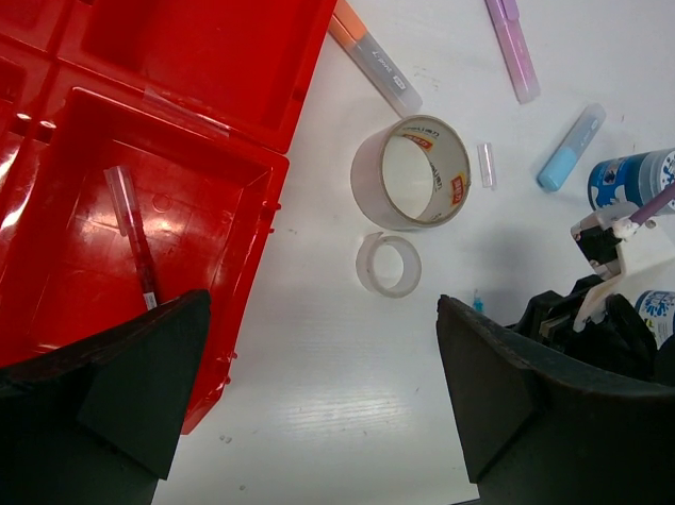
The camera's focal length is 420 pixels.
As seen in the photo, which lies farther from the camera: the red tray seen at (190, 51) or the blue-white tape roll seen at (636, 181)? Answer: the blue-white tape roll
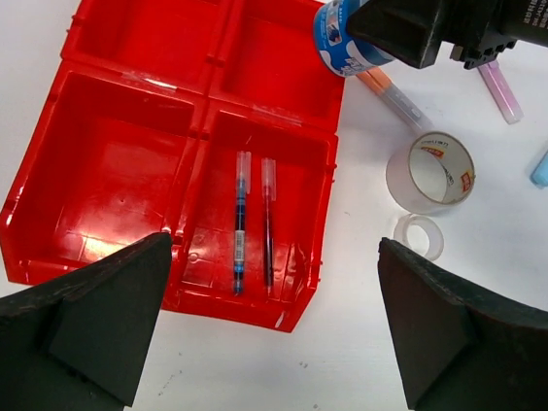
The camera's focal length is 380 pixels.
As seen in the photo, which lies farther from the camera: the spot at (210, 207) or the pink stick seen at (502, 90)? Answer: the pink stick seen at (502, 90)
